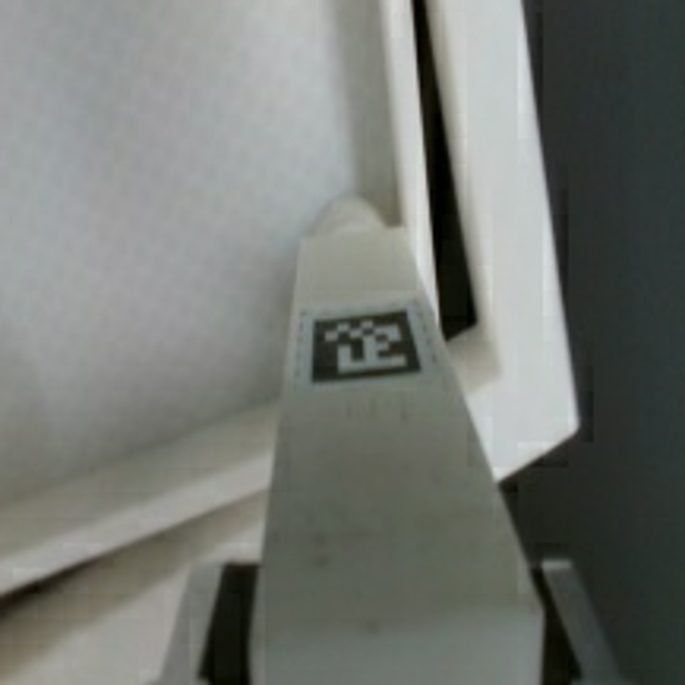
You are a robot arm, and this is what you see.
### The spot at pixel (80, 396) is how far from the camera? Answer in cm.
approx. 19 cm

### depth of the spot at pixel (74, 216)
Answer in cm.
approx. 17 cm

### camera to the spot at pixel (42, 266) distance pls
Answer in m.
approx. 0.18 m

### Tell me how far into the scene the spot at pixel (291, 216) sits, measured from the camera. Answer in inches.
approx. 7 in

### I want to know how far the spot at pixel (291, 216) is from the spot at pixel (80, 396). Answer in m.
approx. 0.09 m

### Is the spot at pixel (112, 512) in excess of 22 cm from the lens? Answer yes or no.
no

